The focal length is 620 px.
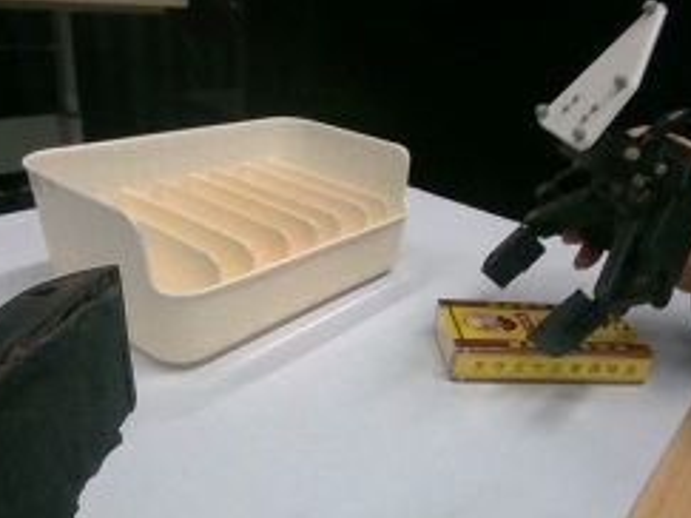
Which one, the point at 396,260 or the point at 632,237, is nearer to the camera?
the point at 632,237

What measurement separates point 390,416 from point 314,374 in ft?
0.18

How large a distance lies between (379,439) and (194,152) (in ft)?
0.85

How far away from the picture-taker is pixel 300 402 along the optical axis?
0.33 meters

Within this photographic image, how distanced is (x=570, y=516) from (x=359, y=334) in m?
0.17

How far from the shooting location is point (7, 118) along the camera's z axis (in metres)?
1.91

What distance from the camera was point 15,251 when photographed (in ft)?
1.51

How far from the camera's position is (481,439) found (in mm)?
311

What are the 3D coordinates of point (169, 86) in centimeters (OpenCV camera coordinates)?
(-56.6, -55.5, 203.0)

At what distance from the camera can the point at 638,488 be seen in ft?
0.94

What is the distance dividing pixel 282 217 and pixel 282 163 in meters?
0.14

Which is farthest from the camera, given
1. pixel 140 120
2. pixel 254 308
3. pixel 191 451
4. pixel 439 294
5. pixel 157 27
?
pixel 140 120

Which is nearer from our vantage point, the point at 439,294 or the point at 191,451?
the point at 191,451

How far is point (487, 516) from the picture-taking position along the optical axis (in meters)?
0.26

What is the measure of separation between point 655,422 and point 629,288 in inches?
3.34

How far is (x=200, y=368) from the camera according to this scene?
0.35 meters

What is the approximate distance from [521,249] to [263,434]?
0.21 metres

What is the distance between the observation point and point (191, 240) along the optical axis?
0.37m

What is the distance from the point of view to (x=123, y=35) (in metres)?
1.94

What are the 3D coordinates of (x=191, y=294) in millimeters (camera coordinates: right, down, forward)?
(-78, 18, 318)

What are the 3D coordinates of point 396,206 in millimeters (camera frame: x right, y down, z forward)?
(40, -40, 475)

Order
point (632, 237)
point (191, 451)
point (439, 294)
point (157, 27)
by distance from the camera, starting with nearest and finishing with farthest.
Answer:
point (191, 451) → point (632, 237) → point (439, 294) → point (157, 27)

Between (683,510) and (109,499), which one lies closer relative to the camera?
(109,499)
